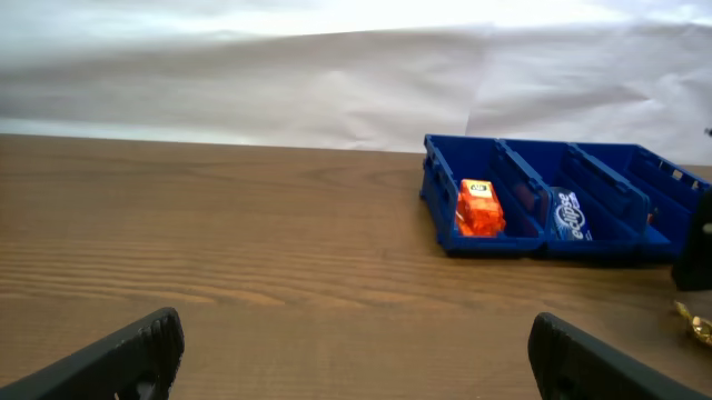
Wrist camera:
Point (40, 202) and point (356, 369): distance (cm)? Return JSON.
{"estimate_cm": 44.5}
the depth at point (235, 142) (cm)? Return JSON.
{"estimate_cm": 63.3}
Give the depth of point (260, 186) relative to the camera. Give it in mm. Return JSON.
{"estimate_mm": 514}
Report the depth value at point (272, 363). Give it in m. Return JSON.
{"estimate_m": 0.278}
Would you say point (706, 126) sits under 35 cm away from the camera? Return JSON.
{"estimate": false}
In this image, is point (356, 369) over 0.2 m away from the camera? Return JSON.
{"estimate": true}
